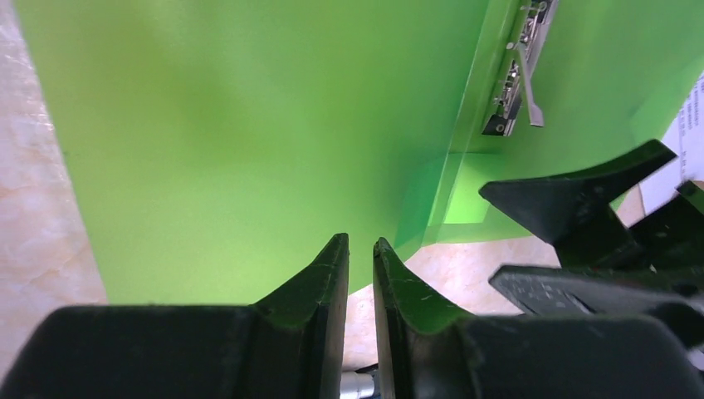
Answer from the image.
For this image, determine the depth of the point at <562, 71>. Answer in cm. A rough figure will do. about 28 cm
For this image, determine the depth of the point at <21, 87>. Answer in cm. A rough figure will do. about 17 cm
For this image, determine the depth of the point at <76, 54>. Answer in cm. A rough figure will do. about 17 cm
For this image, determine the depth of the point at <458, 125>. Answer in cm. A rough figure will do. about 28 cm
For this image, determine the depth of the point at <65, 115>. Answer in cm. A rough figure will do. about 19 cm
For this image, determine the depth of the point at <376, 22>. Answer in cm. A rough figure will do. about 21 cm
